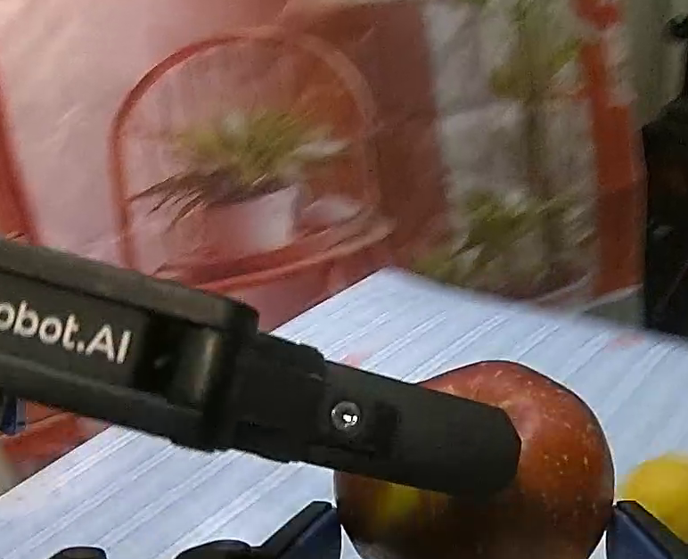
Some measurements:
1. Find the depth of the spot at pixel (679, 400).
about 40.4 cm
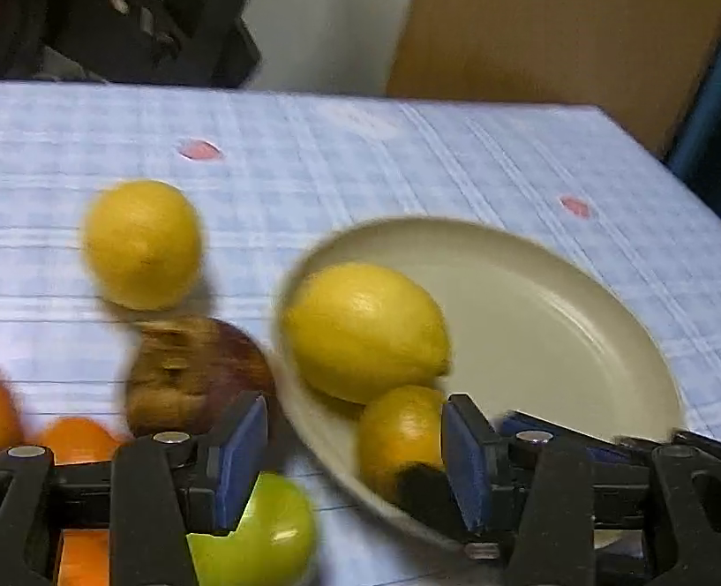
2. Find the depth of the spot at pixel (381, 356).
about 25.0 cm
